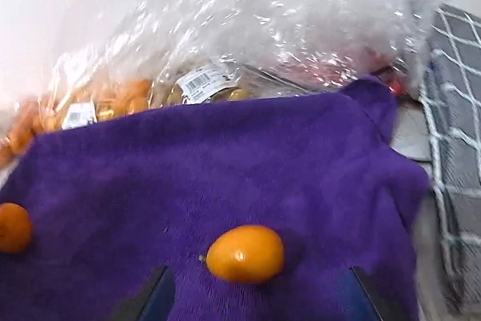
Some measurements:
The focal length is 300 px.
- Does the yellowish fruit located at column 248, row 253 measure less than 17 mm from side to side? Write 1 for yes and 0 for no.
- 0
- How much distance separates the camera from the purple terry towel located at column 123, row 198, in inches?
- I'd say 8.9 in.
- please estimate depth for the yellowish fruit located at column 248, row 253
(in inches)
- That's 5.9 in.
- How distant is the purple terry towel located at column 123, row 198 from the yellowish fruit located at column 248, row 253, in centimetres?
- Straight line: 13.2 cm.
